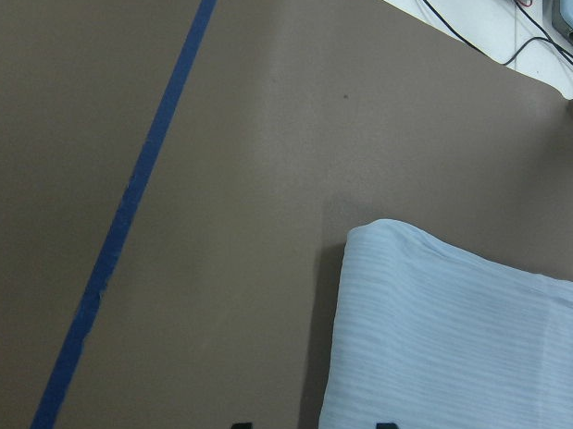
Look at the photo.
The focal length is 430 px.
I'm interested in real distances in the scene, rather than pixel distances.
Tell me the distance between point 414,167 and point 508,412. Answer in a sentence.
They're about 0.192 metres apart.
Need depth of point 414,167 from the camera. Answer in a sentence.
It's roughly 0.343 metres from the lens.
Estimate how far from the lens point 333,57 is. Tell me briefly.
Maybe 0.345 metres.
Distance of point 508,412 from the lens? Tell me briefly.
0.308 metres or so.
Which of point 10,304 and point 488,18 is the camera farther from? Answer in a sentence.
That would be point 488,18.
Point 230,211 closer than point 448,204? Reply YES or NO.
YES
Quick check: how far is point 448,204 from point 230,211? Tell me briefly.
approx 0.181 metres
